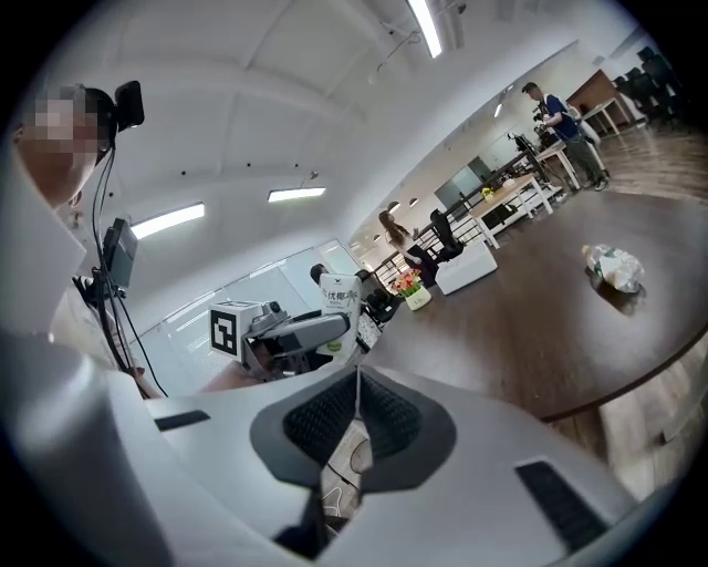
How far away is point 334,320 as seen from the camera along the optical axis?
169 millimetres

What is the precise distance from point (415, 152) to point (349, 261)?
3.04 metres

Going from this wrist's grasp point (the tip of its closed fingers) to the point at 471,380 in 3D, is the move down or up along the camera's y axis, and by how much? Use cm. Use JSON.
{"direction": "down", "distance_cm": 13.5}

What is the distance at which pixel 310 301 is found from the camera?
10.489 ft

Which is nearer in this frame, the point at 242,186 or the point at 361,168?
the point at 242,186

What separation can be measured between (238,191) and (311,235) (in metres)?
2.01

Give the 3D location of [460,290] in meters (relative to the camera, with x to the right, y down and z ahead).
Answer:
(0.432, 0.029, 0.646)

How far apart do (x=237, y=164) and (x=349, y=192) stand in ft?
8.74

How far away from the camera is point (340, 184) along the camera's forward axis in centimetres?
398.0

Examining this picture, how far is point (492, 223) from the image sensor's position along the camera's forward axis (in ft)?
10.20

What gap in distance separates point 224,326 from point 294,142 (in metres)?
3.58

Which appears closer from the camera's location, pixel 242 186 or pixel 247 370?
pixel 247 370

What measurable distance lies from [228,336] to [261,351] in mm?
45

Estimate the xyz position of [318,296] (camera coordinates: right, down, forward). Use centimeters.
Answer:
(-83.8, 25.3, 336.8)

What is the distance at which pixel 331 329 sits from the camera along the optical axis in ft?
0.55

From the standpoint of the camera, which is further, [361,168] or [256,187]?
[361,168]

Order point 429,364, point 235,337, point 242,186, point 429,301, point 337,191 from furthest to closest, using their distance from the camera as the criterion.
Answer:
point 337,191 > point 242,186 > point 429,301 > point 429,364 > point 235,337

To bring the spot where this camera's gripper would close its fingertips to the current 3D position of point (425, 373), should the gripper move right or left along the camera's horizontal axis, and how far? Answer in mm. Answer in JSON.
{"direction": "right", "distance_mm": 177}

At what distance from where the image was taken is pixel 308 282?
11.042 feet

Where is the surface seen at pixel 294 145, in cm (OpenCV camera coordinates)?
(-118.3, -255.6, 245.6)

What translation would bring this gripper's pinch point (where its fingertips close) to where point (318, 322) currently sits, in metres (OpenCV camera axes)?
(-0.036, -0.012, 0.063)

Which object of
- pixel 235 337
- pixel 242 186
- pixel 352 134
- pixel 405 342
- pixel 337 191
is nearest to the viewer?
pixel 235 337

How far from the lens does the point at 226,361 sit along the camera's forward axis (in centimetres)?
188.4

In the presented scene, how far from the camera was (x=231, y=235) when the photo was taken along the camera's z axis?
8.894 ft

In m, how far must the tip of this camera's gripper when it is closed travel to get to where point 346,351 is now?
0.08

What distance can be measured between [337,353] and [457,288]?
2.187ft

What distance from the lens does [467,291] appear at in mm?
596
